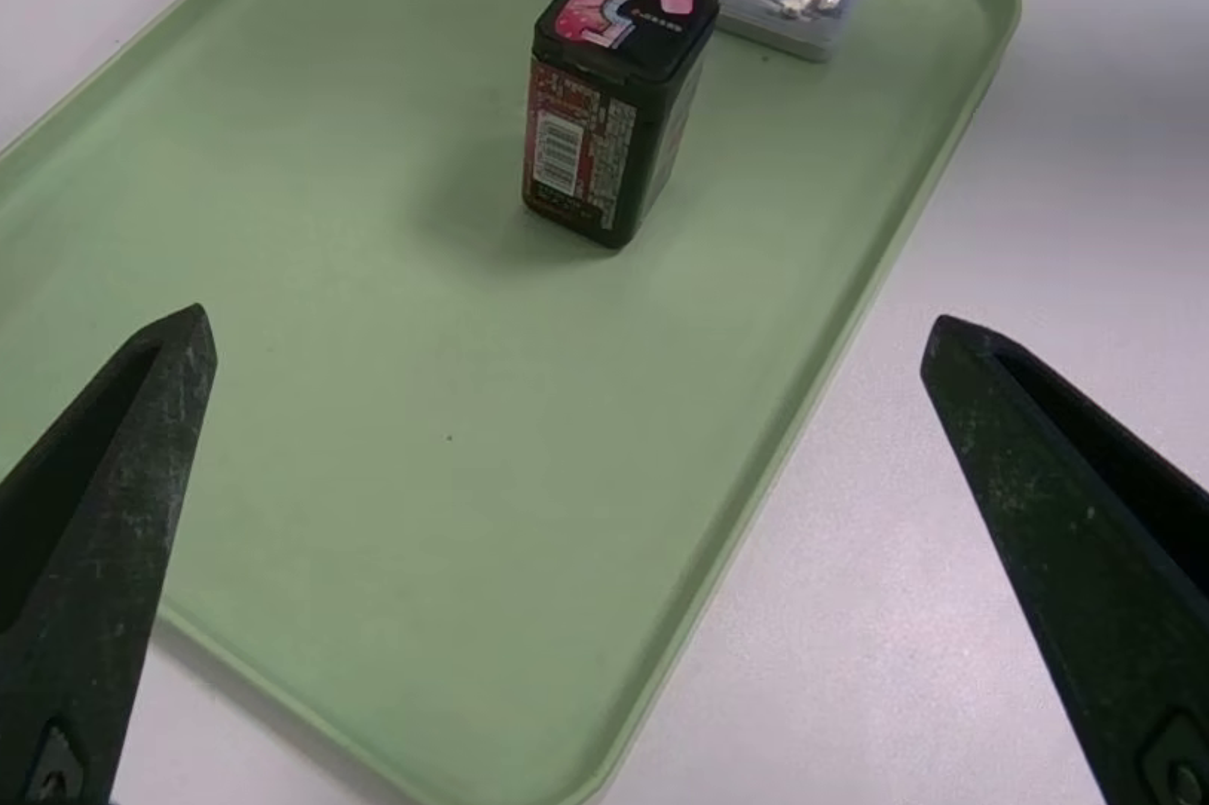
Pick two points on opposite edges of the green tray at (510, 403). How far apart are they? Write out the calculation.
True span ≈ 27.1 cm
Edges: (114, 57), (794, 429)
Span in the image = √((794 - 114)² + (429 - 57)²) = 775 px
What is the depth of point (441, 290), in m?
0.31
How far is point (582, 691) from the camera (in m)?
0.26
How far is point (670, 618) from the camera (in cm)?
26.6
